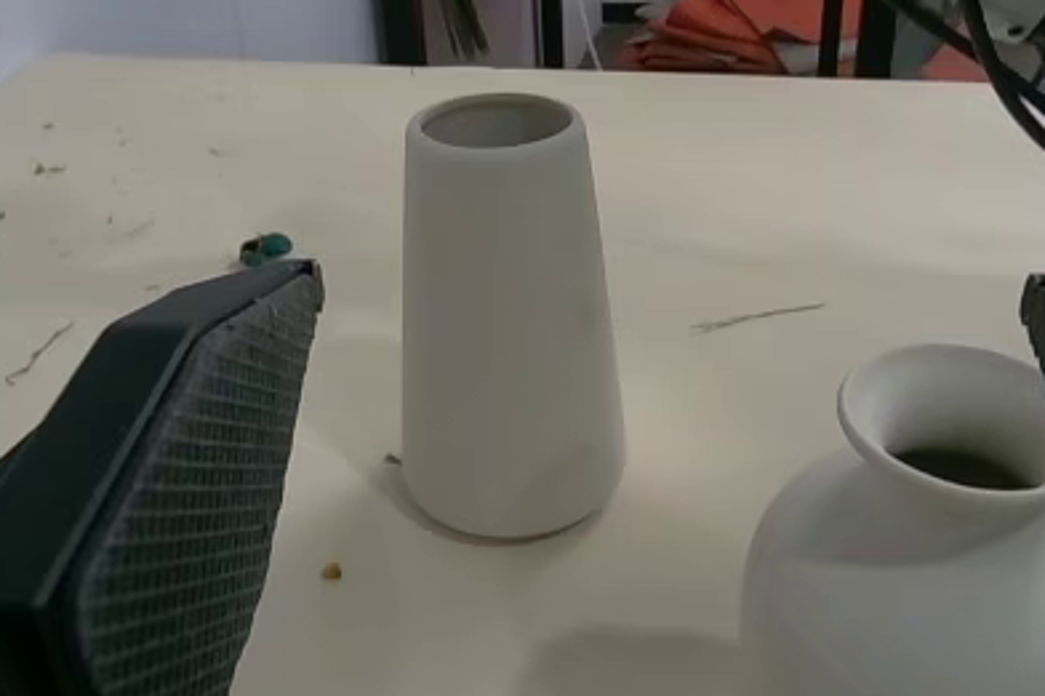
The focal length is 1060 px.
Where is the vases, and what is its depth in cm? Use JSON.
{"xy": [510, 313], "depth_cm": 31.6}
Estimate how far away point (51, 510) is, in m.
0.062
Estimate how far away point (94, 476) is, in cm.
6.4
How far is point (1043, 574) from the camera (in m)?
0.183
